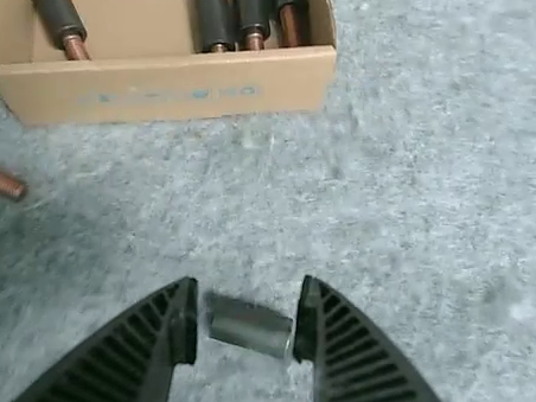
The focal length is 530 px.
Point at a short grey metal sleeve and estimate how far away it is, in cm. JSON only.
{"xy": [238, 323], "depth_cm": 22.7}
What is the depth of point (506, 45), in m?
0.292
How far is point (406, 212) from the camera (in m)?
0.259
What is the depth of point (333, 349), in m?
0.108
